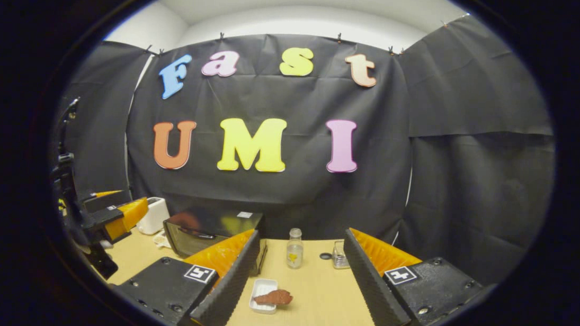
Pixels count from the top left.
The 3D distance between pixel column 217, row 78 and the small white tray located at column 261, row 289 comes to 115.6 cm.
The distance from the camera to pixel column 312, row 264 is 52.5 cm.
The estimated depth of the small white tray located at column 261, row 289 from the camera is 37.1 cm.
